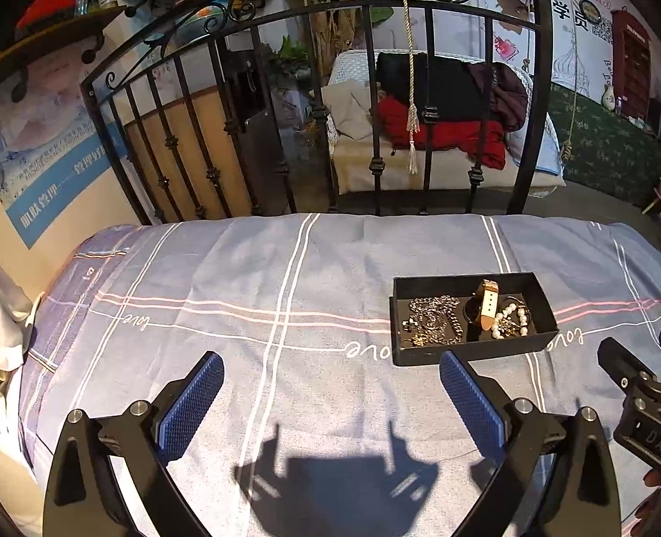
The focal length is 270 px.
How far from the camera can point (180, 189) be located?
74.7 centimetres

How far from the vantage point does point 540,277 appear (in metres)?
0.306

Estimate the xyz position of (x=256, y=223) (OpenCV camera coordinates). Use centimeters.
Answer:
(-13.5, -8.2, 47.0)

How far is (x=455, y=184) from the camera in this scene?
99.1 cm

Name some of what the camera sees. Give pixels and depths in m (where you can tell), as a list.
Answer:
- chain necklace (434, 320)
- pale strap (488, 305): 0.248 m
- pearl bracelet (512, 320)
- black open box (473, 355): 0.250 m

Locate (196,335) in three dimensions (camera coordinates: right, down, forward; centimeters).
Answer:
(-17.7, 8.7, 31.4)

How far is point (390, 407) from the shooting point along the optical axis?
0.239 meters

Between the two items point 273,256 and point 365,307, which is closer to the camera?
point 365,307

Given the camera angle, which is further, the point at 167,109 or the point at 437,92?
the point at 437,92

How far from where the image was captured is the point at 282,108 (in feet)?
5.405

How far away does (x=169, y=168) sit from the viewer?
69.3 centimetres

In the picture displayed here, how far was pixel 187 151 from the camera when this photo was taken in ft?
2.097

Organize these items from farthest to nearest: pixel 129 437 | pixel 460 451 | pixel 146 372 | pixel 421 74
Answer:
pixel 421 74
pixel 146 372
pixel 460 451
pixel 129 437

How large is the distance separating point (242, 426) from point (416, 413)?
0.177 meters

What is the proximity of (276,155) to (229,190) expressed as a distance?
1.979ft

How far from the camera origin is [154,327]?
0.331 meters

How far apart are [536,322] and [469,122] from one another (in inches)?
39.29

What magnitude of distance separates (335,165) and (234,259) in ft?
2.597
